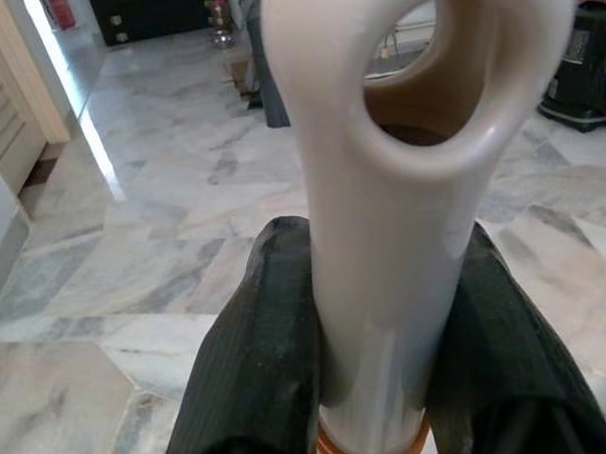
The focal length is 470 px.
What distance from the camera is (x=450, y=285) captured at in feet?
0.204

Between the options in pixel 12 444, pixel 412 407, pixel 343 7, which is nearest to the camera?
pixel 343 7

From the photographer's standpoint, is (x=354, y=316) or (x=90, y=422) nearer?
(x=354, y=316)

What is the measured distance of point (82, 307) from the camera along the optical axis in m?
1.274

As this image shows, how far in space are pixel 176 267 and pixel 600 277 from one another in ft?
3.654

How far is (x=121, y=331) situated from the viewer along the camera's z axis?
118.7 cm

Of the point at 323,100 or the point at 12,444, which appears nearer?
the point at 323,100

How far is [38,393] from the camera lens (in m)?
1.076

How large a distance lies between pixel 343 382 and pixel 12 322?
56.31 inches

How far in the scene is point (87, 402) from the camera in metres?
1.039

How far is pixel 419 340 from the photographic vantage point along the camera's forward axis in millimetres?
66

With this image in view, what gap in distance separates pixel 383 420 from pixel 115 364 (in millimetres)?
1154

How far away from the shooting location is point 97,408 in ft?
3.364

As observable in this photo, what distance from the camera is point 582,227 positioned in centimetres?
126.4

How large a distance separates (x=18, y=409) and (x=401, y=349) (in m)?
1.219

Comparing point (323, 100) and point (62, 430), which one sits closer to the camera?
point (323, 100)

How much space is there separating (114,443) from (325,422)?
1.031m

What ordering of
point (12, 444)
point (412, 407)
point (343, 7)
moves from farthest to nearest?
point (12, 444)
point (412, 407)
point (343, 7)

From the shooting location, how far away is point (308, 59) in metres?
0.060

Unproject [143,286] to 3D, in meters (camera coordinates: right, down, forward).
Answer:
(-0.430, 0.161, 1.308)

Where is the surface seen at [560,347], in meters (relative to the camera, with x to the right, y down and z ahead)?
(0.038, 0.018, 0.068)

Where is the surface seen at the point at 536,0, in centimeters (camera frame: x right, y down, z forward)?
(3.1, -3.0, 5.9)

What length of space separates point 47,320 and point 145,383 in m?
0.382
